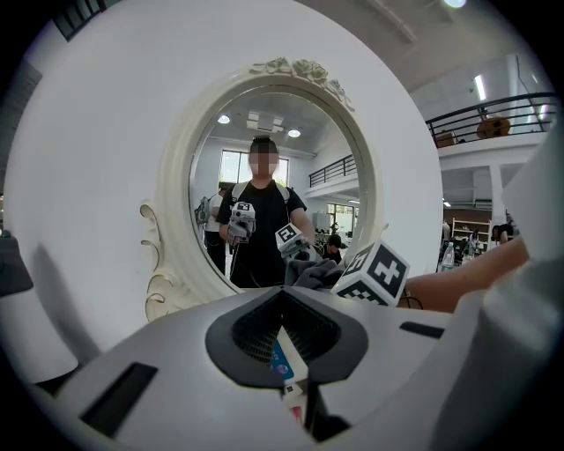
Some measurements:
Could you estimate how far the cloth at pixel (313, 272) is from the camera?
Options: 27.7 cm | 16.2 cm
27.7 cm
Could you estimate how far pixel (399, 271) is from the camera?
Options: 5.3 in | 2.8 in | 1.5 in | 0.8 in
5.3 in
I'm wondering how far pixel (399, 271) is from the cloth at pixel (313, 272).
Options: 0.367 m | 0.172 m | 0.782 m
0.172 m
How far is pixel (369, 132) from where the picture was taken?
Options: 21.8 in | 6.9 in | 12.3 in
12.3 in
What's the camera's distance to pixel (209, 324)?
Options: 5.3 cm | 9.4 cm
5.3 cm
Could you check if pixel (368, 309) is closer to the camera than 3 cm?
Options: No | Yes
No
